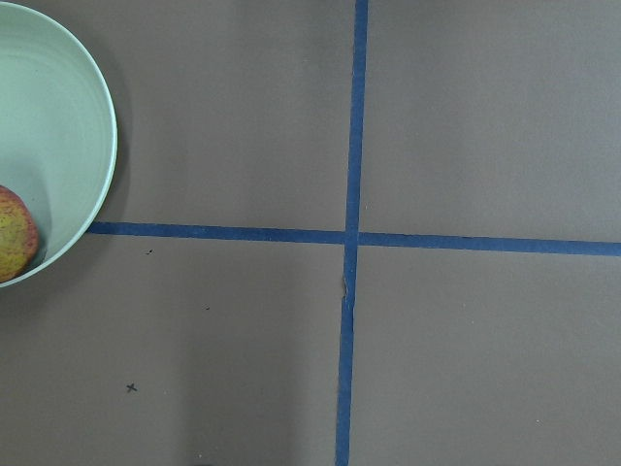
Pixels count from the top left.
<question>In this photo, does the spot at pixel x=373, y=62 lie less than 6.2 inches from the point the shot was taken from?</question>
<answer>no</answer>
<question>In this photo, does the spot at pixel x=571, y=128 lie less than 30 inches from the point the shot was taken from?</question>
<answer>yes</answer>
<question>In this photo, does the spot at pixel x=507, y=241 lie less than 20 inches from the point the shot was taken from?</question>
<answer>yes</answer>
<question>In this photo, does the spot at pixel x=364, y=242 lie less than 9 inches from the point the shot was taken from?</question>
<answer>no</answer>
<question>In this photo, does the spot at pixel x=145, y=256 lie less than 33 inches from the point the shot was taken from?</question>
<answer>yes</answer>
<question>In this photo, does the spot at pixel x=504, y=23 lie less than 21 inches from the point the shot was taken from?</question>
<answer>yes</answer>
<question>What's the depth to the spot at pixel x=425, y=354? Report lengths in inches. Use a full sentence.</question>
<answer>The distance between the lens and the spot at pixel x=425, y=354 is 13.6 inches.</answer>
